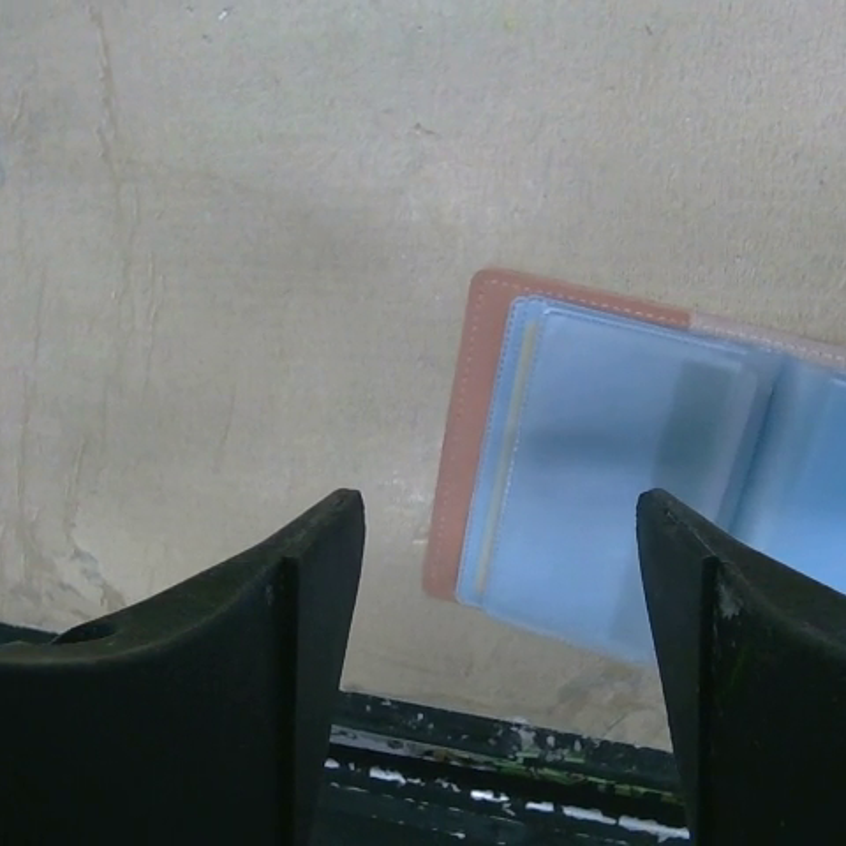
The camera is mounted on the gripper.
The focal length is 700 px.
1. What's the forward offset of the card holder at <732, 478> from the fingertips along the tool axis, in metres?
0.023m.
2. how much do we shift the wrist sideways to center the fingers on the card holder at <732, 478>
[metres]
Right by 0.061m.
